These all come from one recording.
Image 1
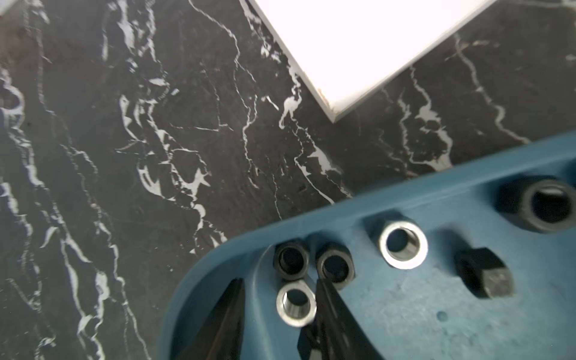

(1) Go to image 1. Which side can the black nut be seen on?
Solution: right
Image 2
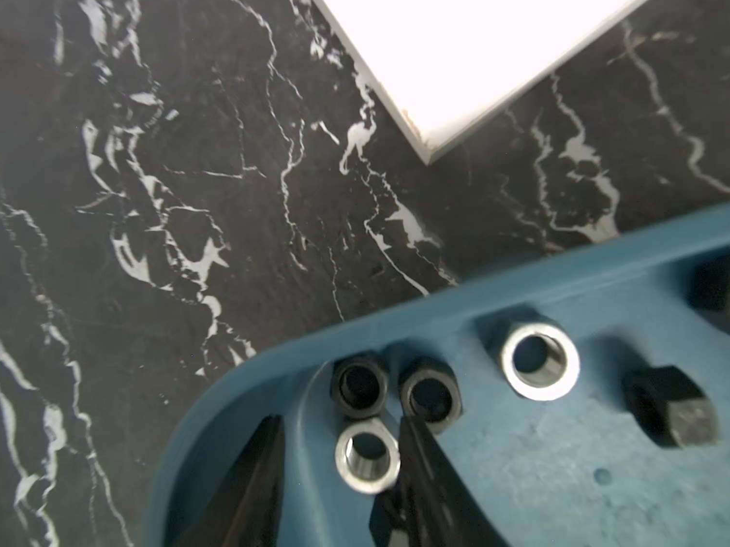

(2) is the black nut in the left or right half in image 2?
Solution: right
